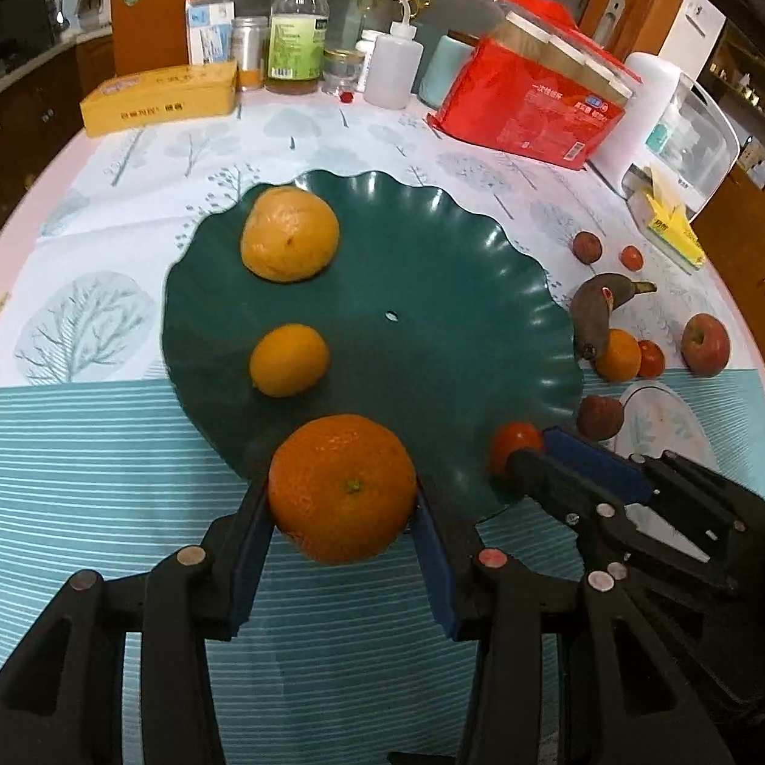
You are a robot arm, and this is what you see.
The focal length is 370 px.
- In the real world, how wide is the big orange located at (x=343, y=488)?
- 4.2 cm
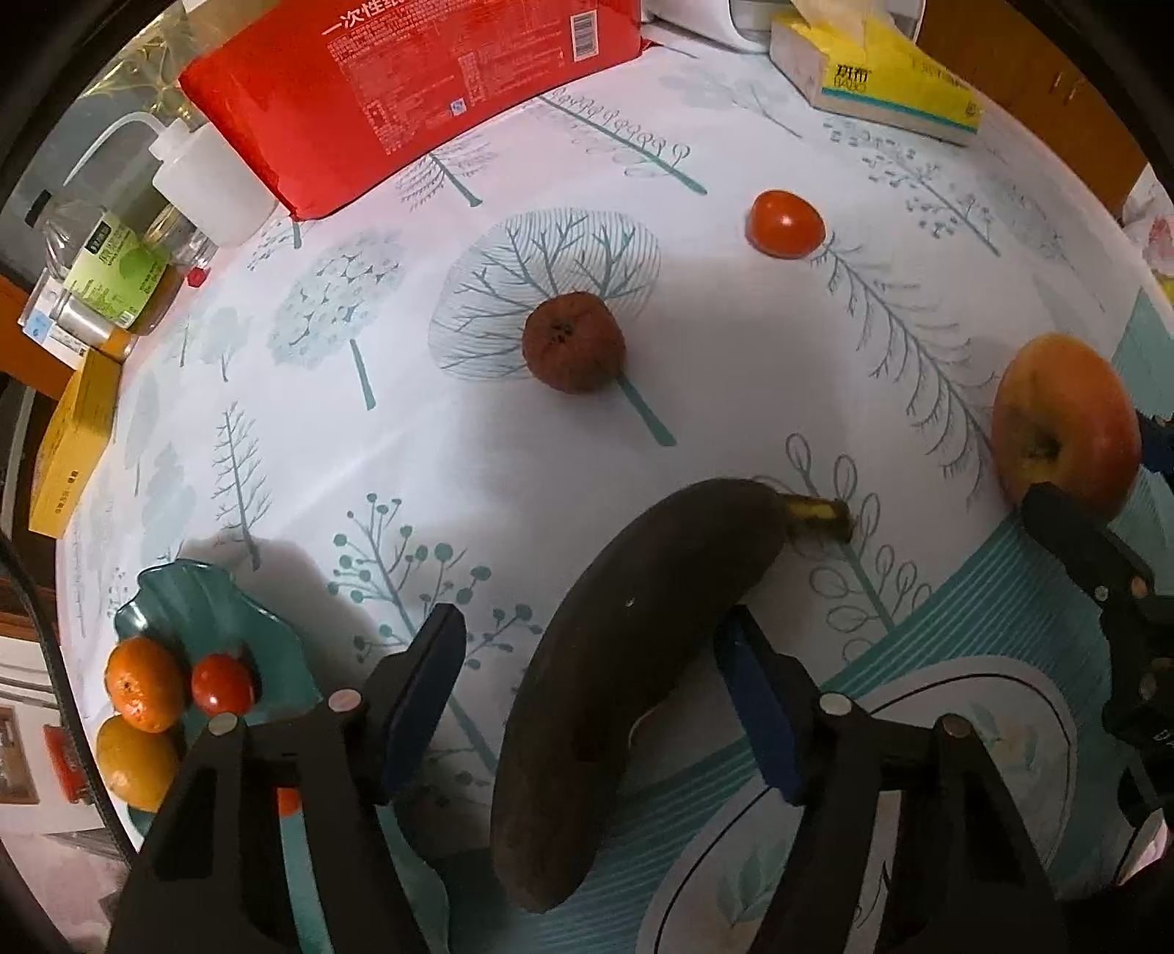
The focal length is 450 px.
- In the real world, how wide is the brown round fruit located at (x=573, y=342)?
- 3.0 cm
